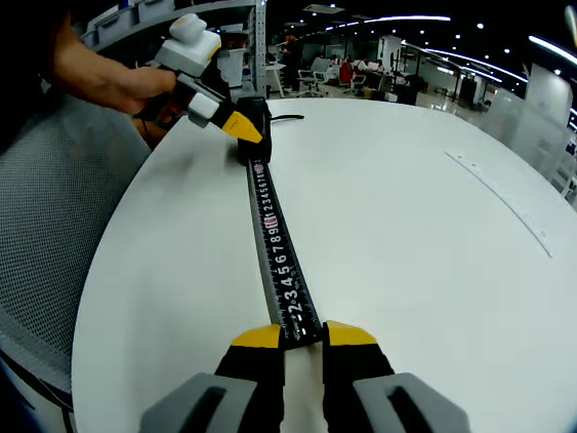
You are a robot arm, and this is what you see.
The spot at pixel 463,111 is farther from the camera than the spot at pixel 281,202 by 3.372 m.
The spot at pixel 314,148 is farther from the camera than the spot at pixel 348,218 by 0.119 m.
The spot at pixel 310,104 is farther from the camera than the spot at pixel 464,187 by 0.315 m.
